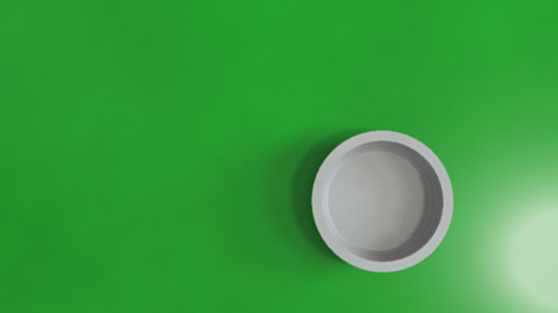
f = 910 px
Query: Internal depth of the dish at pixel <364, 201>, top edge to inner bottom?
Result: ~1.4 centimetres
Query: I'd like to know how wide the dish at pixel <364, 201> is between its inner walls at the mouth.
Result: ~4.7 centimetres
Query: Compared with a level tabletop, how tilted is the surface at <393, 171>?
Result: ~0 deg
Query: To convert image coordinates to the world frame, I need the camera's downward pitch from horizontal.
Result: ~87 deg
